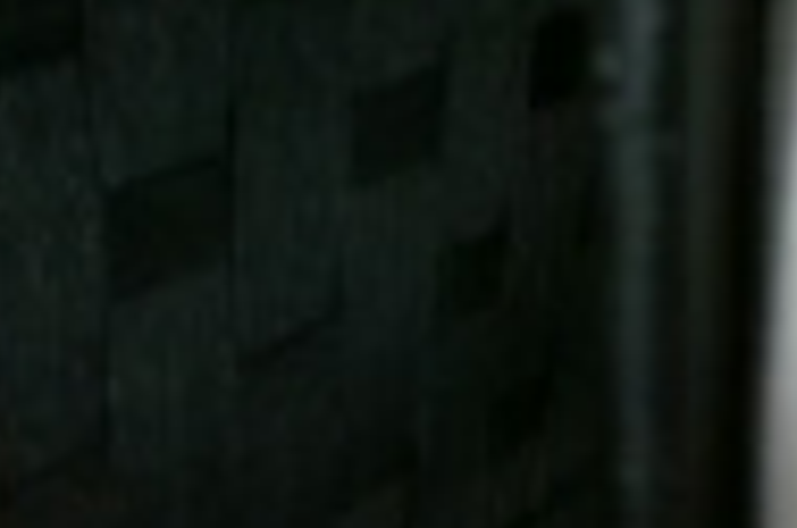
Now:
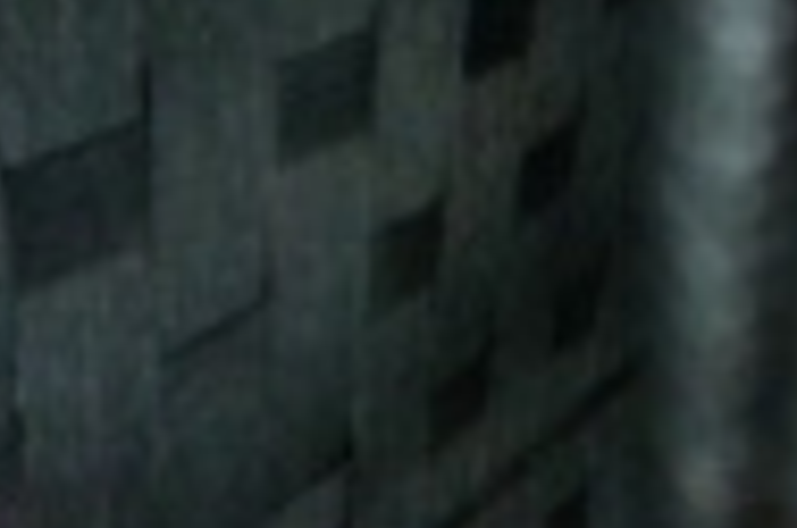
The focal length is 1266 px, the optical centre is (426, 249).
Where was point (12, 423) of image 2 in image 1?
[104, 417]
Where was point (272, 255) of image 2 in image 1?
[343, 272]
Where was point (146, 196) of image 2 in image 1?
[229, 217]
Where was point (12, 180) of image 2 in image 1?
[112, 200]
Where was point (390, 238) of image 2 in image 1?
[455, 259]
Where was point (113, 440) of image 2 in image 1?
[193, 437]
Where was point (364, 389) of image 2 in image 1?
[428, 399]
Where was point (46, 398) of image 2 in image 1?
[134, 396]
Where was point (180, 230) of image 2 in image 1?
[259, 248]
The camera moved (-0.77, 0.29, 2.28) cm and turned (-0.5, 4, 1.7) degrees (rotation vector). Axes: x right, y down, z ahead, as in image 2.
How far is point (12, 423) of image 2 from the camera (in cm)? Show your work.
Same point in image 1: (104, 417)
Lens distortion: small
Corrected for the turn = (104, 417) rotated by (0.5, -4, -1.7) degrees = (14, 420)
Shift in y = 420 − 423 = -3 px, too small to triangulate
Depth by eye ≈ 26.4 cm
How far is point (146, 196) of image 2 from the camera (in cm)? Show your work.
Same point in image 1: (229, 217)
Lens distortion: small
Corrected for the turn = (229, 217) rotated by (0.5, -4, -1.7) degrees = (136, 213)
Shift in y = 213 − 196 = 17 px
Pixels from centre = 213 − 249 = -36 px
Depth = (focal length × move down − pixels from centre × move ahead) / shift = (1266 × 0.29 − (-36) × 2.28) / 17 = (367.14 − (-82.08)) / 17 = 449.22 / 17 = 26.4 cm
